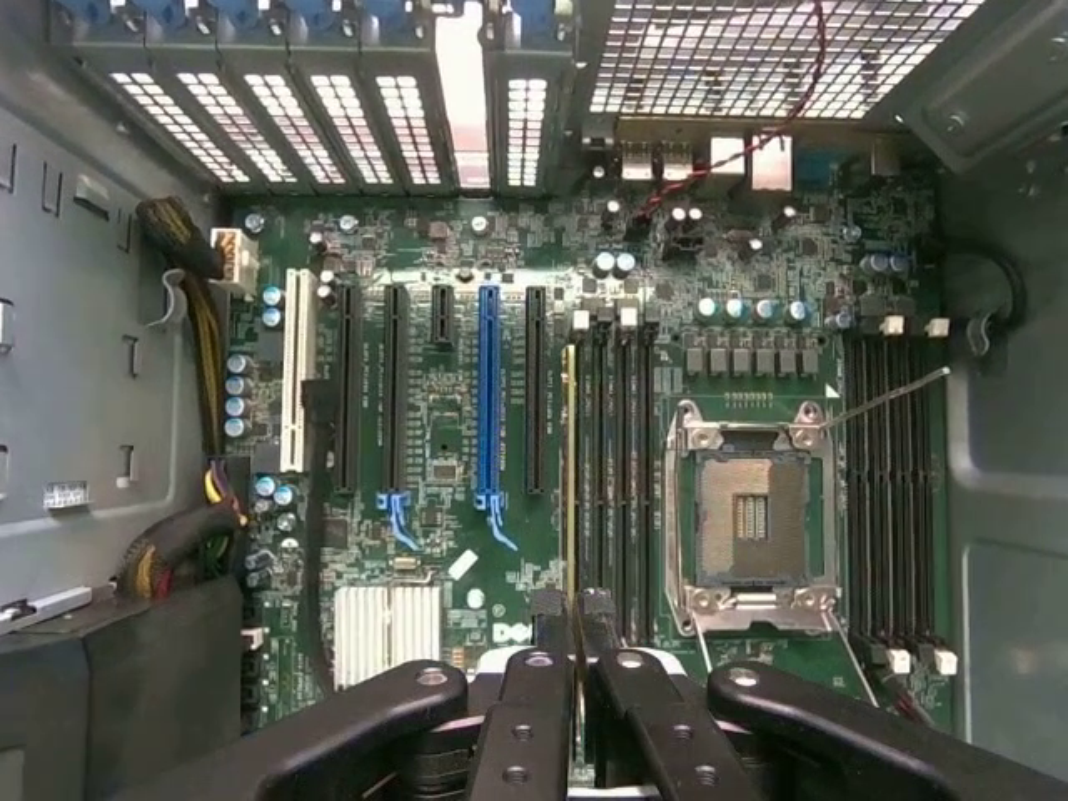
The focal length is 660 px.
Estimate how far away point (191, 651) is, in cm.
21.8
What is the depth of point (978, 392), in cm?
28.2
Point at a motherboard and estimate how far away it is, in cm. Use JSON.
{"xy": [591, 391], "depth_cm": 28.9}
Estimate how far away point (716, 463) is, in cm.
29.0
